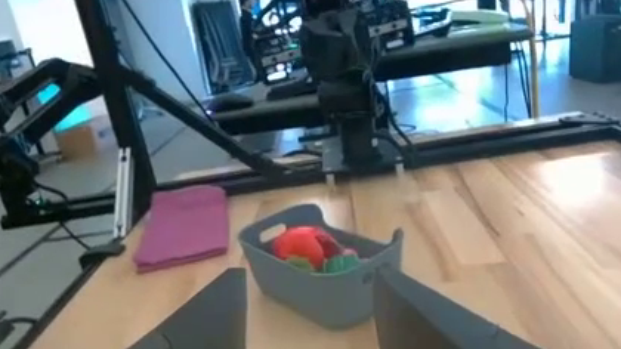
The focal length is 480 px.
In this image, is point <388, 74> over 52 centimetres away from the camera?
yes

Give the depth of the tupperware at pixel <323, 296> relative to the camera. Give it in centimetres. Reply in plain English.
Around 39.3 centimetres.

Which has more distance from the camera: point <262, 284> or point <584, 187>? Reply in plain English.
It's point <584, 187>.

